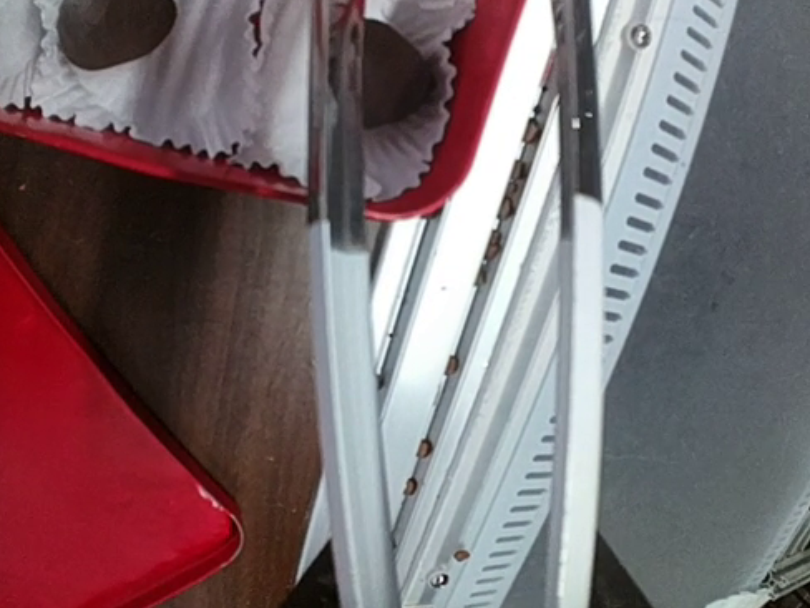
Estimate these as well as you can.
To line up the gripper with the red lid, which way, right or left, should the red lid be moved in the camera's view? Format: JSON Answer: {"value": "right"}
If the two vertical halves of the frame changed places, would the red lid be found to the left of the centre line? Format: JSON Answer: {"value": "no"}
